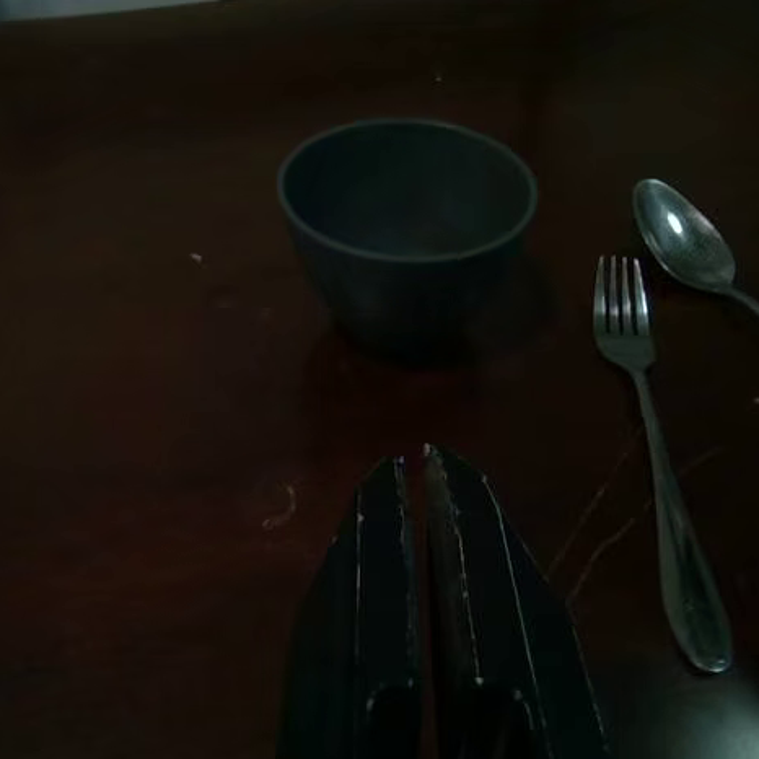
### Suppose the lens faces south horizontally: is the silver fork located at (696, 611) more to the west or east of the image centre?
West

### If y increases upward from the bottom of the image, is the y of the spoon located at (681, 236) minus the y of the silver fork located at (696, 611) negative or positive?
Positive

